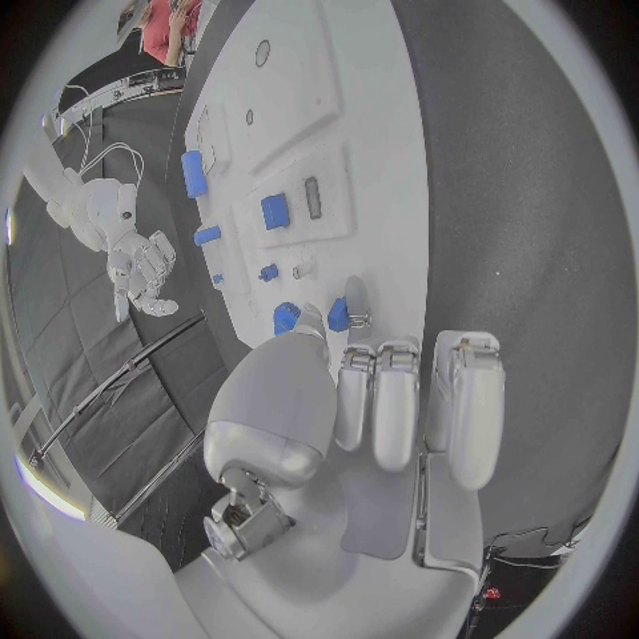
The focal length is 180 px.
**Question:** What's the depth to the small blue peg near (340, 313)?
**Answer:** 13.5 centimeters

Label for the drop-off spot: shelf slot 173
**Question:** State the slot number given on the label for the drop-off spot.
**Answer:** Slot 173

**Question:** Checking: how far is point (426, 151) from my camera right now?
**Answer:** 7.3 centimeters

**Question:** Report the depth value at point (324, 175).
**Answer:** 10.7 centimeters

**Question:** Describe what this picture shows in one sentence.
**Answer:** A wide-angle view from a robot's wrist shows its pale hand reaching over a white surface with several blue pieces on it, while another robot hand hangs over dark fabric on the left.

**Question:** closer one? point (354, 164) / point (349, 288)
**Answer:** Point (354, 164)

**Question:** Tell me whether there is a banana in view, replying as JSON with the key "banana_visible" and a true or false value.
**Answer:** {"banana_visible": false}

